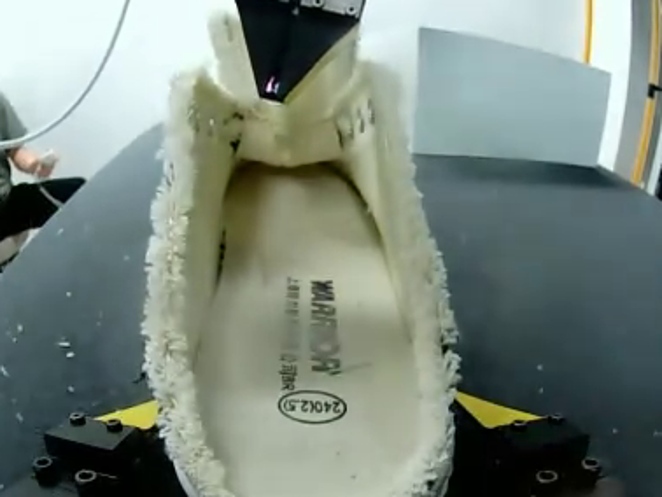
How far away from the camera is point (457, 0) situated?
1.256 meters

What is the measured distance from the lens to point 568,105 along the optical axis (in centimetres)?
36.9

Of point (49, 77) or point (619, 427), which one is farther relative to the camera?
point (49, 77)

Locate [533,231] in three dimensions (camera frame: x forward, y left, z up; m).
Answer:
(0.237, -0.145, 0.014)

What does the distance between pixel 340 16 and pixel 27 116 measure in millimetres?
1865

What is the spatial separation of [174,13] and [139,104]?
40.9 centimetres

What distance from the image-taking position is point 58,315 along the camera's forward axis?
15.4 centimetres

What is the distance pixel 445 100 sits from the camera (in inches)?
14.22

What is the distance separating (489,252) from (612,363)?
0.103 m

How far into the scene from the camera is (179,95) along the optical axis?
102 millimetres

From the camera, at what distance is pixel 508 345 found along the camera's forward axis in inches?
5.67

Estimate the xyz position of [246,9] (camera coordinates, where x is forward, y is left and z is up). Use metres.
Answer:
(0.106, 0.029, 0.083)

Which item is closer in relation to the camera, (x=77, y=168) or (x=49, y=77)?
(x=49, y=77)

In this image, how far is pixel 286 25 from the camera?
10.8 centimetres

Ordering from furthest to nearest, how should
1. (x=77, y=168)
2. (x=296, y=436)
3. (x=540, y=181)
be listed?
(x=77, y=168) > (x=540, y=181) > (x=296, y=436)

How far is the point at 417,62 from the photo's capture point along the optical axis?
338mm

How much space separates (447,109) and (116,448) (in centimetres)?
40.0

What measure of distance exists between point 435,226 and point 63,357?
0.751ft

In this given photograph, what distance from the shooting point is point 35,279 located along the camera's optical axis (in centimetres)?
18.2

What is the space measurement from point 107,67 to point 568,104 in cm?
158.9

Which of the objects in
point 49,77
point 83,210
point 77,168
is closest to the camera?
point 83,210

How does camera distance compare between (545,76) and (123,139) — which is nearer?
(545,76)

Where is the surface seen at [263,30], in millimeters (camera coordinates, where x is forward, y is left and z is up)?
(108, 22, 74)
